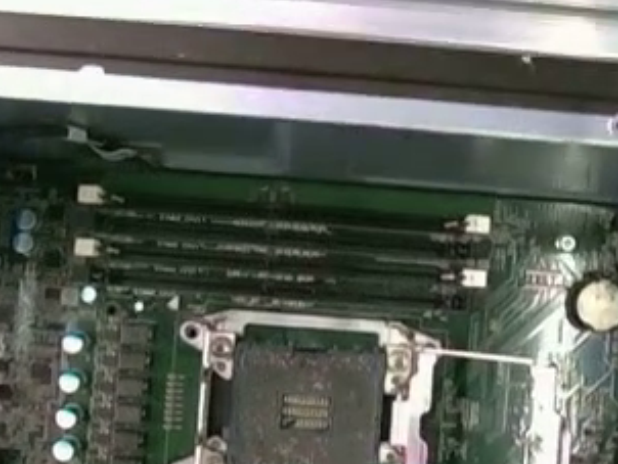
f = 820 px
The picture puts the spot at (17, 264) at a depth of 31.8 centimetres.
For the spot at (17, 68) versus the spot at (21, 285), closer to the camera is the spot at (17, 68).
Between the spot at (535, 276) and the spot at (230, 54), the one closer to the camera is the spot at (230, 54).
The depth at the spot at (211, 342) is 31.3 centimetres.
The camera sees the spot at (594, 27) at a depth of 35.9 centimetres.
